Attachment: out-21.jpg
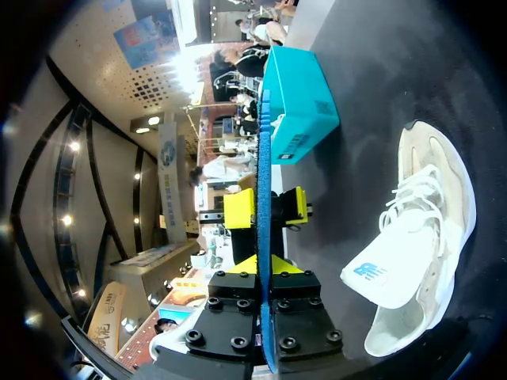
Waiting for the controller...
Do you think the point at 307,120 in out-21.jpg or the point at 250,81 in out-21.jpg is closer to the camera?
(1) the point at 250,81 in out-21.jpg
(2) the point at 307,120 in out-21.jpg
2
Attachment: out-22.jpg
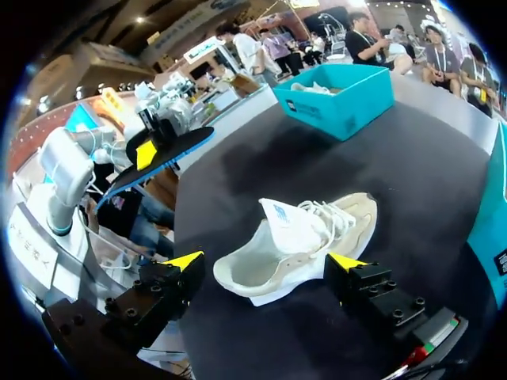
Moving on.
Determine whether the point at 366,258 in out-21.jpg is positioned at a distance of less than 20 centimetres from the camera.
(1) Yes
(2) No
1
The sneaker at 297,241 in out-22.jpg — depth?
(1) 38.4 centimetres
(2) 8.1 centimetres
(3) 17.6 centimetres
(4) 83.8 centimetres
3
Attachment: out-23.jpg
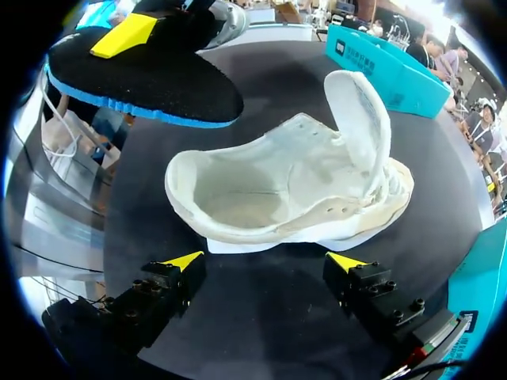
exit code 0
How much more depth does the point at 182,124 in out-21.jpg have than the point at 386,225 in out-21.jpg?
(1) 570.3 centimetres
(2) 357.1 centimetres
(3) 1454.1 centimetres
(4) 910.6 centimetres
1
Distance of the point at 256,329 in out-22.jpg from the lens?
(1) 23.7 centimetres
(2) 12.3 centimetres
1
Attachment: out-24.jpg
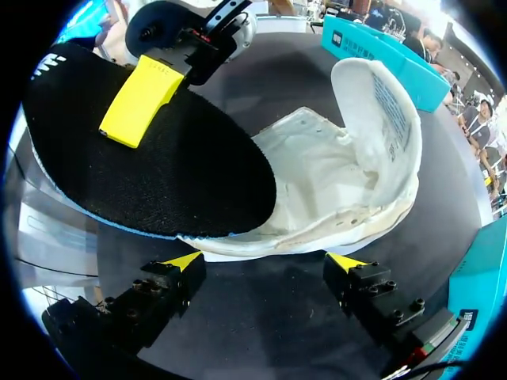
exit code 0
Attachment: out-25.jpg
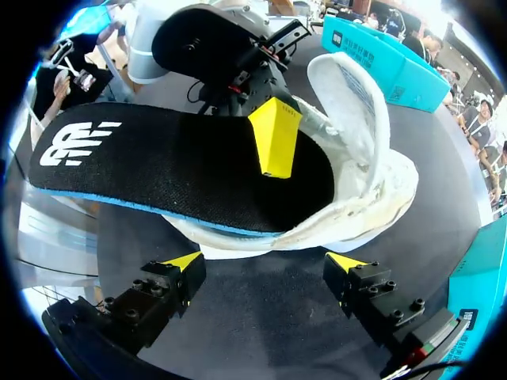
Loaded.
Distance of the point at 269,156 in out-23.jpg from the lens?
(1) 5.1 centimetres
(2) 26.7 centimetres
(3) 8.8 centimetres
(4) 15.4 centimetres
4
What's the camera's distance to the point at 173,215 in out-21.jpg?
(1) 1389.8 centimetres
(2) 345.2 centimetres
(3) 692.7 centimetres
3
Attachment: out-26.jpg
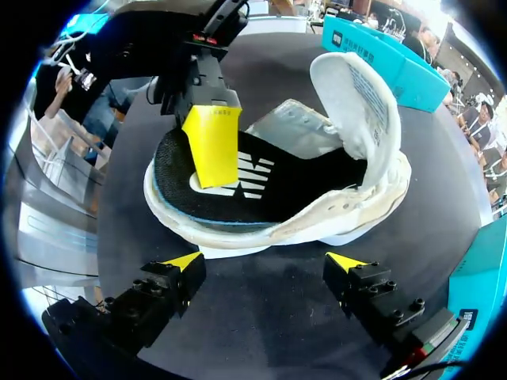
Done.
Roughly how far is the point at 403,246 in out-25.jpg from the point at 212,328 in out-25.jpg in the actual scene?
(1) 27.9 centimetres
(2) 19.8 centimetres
1
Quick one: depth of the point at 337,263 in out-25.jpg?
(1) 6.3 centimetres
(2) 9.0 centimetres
2
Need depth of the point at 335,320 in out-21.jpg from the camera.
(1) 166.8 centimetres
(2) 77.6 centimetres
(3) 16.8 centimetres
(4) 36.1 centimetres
4
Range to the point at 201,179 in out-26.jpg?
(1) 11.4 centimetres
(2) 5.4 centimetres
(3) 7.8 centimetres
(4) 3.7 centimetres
3
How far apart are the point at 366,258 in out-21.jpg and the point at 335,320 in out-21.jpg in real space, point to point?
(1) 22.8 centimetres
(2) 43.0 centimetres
2
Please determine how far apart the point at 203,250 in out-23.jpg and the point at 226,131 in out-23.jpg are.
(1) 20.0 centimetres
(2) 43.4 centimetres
1
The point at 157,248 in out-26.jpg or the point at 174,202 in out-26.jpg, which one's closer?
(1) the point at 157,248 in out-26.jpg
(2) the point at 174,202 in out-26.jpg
2
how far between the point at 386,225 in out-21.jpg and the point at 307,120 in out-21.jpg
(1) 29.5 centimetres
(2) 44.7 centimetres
1
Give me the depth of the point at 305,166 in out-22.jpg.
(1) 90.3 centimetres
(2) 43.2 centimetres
2
